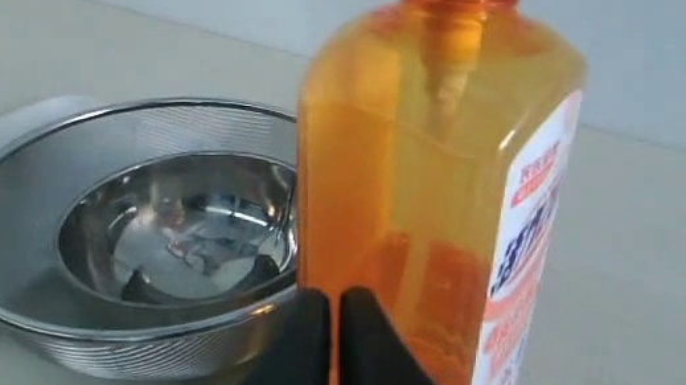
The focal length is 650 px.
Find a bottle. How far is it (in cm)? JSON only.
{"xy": [442, 173], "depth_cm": 19.4}
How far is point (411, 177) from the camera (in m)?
0.200
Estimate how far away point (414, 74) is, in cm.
20.2
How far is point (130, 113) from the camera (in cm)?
43.0
